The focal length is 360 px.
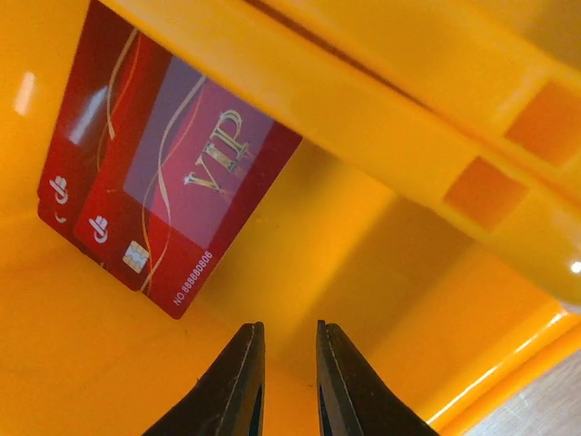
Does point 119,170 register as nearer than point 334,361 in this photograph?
No

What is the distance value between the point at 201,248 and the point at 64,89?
0.235 ft

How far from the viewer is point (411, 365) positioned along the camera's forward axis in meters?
0.120

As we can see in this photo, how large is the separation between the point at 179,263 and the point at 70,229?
0.049 meters

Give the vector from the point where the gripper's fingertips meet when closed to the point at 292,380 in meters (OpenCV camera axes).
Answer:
(0.001, 0.034, 0.052)

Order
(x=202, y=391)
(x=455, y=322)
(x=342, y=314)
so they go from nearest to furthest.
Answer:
(x=202, y=391), (x=455, y=322), (x=342, y=314)

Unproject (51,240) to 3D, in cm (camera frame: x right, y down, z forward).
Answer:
(-9.4, 1.0, 14.1)

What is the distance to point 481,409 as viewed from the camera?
0.097m

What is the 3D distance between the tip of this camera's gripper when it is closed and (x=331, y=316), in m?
0.046

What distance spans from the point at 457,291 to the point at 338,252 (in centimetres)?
4.1

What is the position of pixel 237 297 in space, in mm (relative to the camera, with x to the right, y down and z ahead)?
(-21, 34, 147)

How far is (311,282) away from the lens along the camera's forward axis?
0.137 m

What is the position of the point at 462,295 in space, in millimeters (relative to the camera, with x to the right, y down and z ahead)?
(56, 26, 115)

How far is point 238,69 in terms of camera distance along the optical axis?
0.160 feet

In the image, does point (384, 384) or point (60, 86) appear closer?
point (384, 384)

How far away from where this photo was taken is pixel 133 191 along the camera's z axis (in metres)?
0.126

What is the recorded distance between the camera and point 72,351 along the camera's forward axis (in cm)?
11.1

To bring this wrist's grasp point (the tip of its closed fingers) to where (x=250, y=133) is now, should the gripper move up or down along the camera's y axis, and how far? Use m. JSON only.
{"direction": "up", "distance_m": 0.059}

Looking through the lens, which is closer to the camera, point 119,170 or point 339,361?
point 339,361

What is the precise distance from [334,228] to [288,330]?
4.8cm

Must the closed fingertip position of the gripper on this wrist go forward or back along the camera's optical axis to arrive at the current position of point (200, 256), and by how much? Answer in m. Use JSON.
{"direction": "forward", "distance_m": 0.032}

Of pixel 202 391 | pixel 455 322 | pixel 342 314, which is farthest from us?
pixel 342 314

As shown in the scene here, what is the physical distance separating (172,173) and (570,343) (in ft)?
0.400

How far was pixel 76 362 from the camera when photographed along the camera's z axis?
0.109 meters

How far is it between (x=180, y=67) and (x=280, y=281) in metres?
0.083

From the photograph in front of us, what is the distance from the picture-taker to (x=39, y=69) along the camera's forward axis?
4.31 inches

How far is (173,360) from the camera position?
0.127 meters
